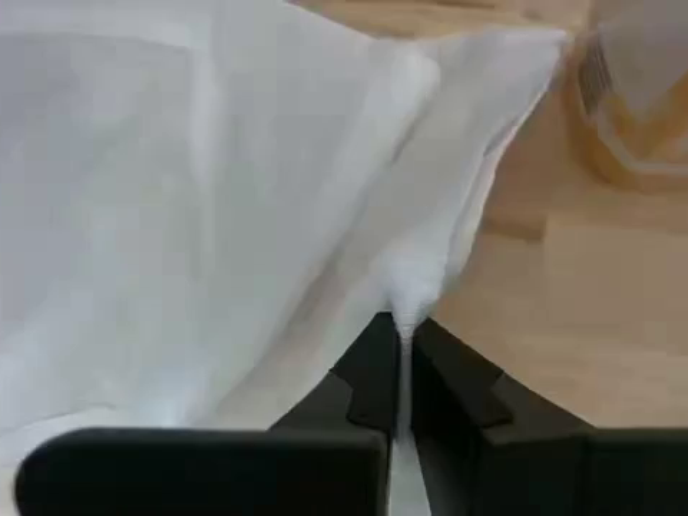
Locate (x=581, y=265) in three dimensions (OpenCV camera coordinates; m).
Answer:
(0.096, 0.003, 0.182)

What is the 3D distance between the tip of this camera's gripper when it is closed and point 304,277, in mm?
95

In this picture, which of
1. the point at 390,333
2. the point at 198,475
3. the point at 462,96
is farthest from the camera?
the point at 462,96

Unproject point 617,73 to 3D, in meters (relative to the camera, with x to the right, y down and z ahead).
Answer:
(0.089, -0.060, 0.145)

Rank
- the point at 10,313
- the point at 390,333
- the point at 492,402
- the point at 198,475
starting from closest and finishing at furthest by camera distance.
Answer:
the point at 198,475
the point at 492,402
the point at 390,333
the point at 10,313

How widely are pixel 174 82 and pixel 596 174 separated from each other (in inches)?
7.60

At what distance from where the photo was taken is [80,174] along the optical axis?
228mm

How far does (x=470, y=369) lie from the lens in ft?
0.25

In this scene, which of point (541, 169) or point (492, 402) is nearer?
point (492, 402)

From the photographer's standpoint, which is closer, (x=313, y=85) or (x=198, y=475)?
(x=198, y=475)

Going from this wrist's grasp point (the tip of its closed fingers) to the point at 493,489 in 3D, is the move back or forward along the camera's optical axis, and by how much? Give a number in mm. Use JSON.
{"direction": "back", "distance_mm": 55}

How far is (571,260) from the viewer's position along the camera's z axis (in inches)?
7.21

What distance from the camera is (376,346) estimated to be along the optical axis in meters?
0.09

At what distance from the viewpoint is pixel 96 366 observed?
0.22 meters

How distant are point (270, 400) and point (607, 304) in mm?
140

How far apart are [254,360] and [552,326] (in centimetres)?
12.4

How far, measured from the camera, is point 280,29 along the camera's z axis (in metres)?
0.22

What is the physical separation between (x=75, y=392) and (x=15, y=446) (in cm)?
3.5

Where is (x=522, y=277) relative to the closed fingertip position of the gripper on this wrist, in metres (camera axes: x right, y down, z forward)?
(0.057, -0.011, 0.078)

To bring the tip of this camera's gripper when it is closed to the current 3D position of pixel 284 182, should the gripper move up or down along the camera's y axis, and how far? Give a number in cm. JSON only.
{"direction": "up", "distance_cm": 5.2}

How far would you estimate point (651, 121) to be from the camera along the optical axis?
142 millimetres

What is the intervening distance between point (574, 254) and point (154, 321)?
0.602 ft

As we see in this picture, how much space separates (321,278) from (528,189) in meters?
0.09

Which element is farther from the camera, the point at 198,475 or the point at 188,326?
the point at 188,326

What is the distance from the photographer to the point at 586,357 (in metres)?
0.18

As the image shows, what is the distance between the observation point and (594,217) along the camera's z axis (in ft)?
0.60

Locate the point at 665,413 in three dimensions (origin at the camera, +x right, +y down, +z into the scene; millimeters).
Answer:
(121, 58, 167)
